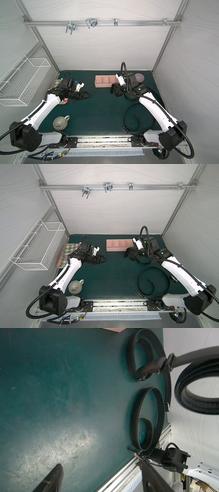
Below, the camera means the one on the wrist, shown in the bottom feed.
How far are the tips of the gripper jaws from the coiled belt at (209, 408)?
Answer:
9.8 inches
